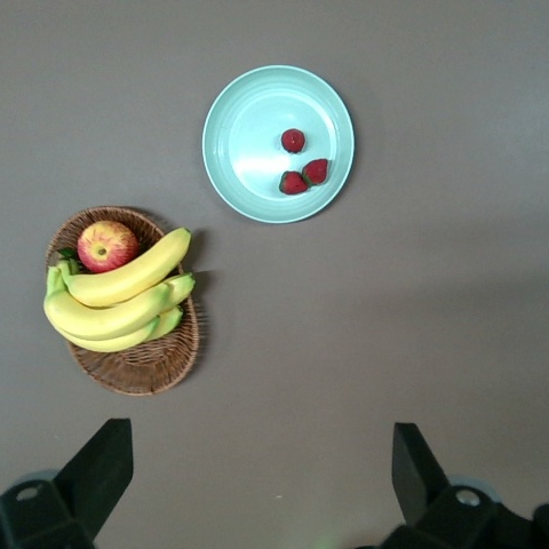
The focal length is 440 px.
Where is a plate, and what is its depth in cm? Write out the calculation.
Pixel: (271, 100)
Edges: (278, 65), (278, 222)
Apparent size = 222 - 65 = 157 px
Physical size ≈ 19.7 cm
Depth = focal length × physical size / apparent size = 440 × 19.7 / 157 = 55.2 cm
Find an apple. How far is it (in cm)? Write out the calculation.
Pixel: (106, 243)
Edges: (79, 258), (132, 232)
Apparent size = √((132 - 79)² + (258 - 232)²) = 59 px
Physical size ≈ 7.5 cm
Depth = focal length × physical size / apparent size = 440 × 7.5 / 59 = 55.9 cm
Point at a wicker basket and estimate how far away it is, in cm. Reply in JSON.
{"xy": [152, 366], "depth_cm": 66.1}
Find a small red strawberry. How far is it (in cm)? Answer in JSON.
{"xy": [292, 182], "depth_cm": 57.7}
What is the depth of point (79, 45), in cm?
59.6
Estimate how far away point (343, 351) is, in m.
0.640
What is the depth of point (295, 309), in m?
0.635
